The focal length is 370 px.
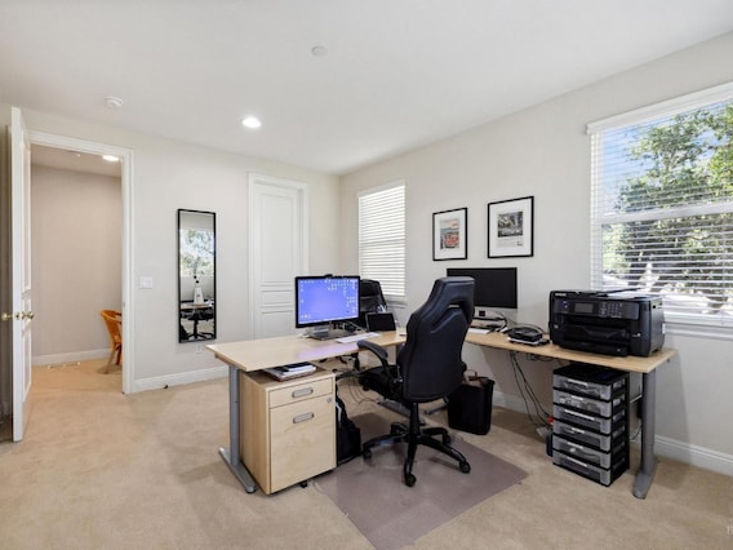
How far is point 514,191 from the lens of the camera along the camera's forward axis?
327cm

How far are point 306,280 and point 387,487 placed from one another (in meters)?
1.41

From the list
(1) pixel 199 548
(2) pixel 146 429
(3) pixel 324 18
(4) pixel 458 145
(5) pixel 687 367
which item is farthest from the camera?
(4) pixel 458 145

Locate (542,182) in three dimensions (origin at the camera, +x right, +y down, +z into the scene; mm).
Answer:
(1465, -769, 3080)

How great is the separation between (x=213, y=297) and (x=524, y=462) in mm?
3424

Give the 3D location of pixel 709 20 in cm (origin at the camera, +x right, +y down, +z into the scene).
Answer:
(193, -144, 211)

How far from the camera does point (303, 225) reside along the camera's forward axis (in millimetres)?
4959

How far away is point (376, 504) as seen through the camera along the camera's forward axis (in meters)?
1.94

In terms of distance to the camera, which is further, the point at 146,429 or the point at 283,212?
the point at 283,212

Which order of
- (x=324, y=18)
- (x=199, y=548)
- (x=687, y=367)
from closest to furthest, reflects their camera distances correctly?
(x=199, y=548), (x=324, y=18), (x=687, y=367)

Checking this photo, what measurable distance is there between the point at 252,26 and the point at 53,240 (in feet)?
15.0

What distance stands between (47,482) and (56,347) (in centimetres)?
358

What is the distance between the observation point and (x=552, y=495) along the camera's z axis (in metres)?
2.04

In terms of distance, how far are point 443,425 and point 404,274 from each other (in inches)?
73.2

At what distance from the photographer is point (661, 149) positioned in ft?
8.21

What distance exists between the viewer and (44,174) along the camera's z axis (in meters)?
4.73

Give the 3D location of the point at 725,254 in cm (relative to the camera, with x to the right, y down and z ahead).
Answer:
(218, -12, 227)

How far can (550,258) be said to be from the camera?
304 cm

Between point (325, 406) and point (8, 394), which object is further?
point (8, 394)

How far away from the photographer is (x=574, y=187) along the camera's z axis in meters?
2.89

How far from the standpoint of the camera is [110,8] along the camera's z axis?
1.93 m

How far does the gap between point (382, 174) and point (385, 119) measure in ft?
4.14

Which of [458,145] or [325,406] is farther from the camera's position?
[458,145]
